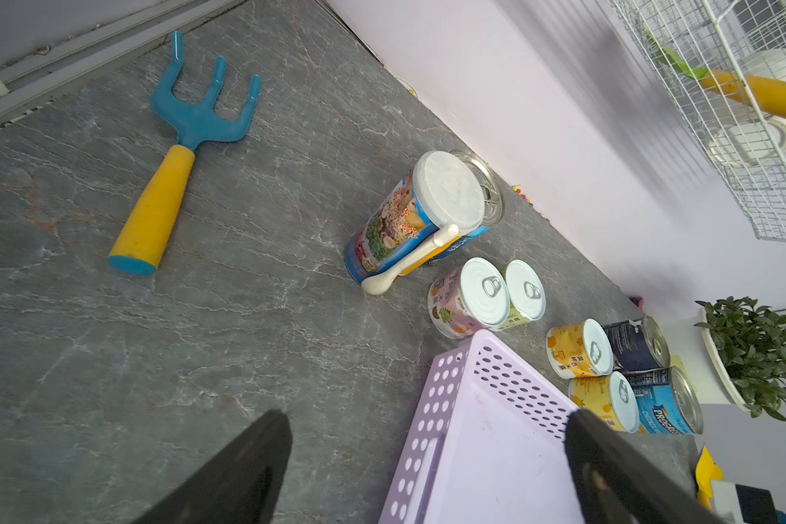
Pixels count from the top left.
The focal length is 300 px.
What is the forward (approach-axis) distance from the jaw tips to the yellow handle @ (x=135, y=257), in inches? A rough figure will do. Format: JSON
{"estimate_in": 4}
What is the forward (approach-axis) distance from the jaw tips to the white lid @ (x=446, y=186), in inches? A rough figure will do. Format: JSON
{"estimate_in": 6}
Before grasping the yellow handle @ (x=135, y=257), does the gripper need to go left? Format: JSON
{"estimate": true}
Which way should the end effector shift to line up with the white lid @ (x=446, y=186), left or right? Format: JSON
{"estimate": "right"}
